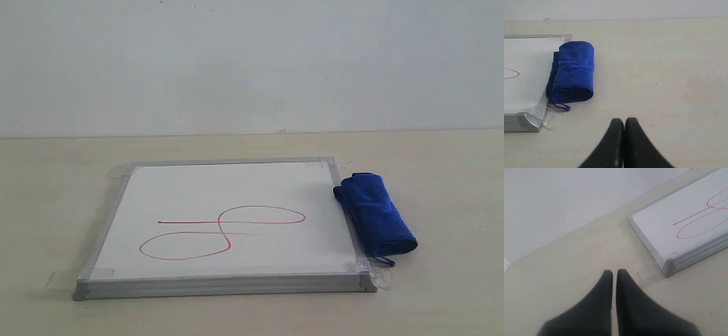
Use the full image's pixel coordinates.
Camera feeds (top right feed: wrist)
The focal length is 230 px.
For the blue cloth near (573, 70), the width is 7.9 centimeters.
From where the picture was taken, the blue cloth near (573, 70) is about 40.2 centimeters away.
